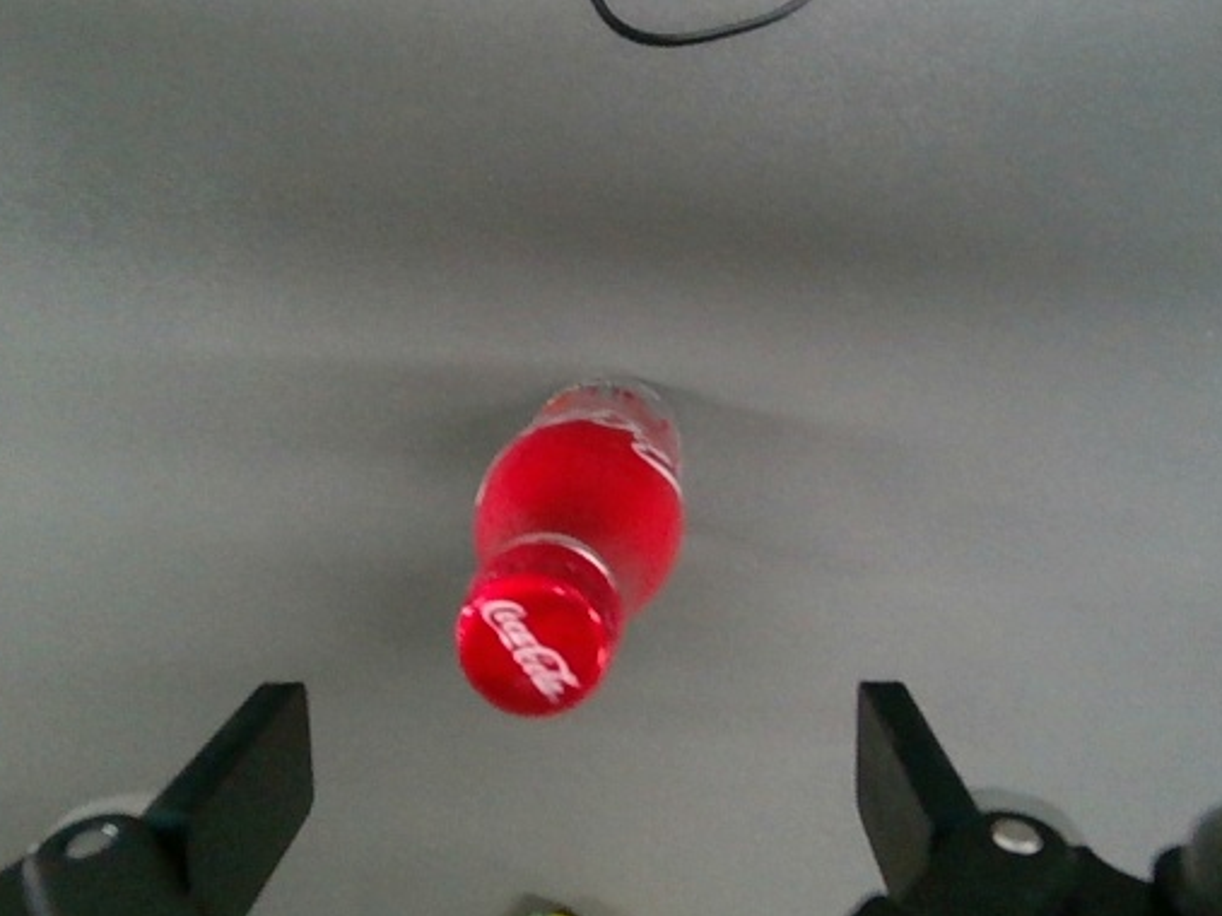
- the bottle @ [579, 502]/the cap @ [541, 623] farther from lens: the bottle
